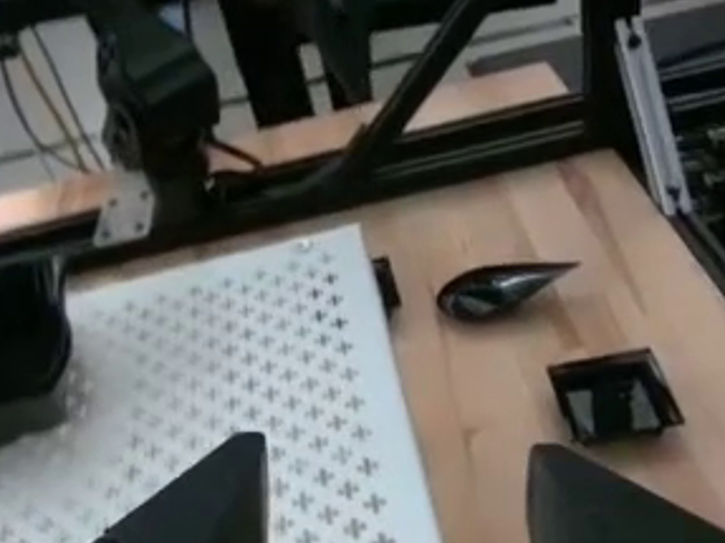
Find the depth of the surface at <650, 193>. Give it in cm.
Close to 63.0 centimeters.
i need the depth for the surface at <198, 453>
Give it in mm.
I'd say 299 millimeters.
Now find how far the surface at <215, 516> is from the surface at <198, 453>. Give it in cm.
~23.0 centimeters
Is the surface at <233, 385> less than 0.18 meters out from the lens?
no
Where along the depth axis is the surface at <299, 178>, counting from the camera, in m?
0.722 meters, roughly.
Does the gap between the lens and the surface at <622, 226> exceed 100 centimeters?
no
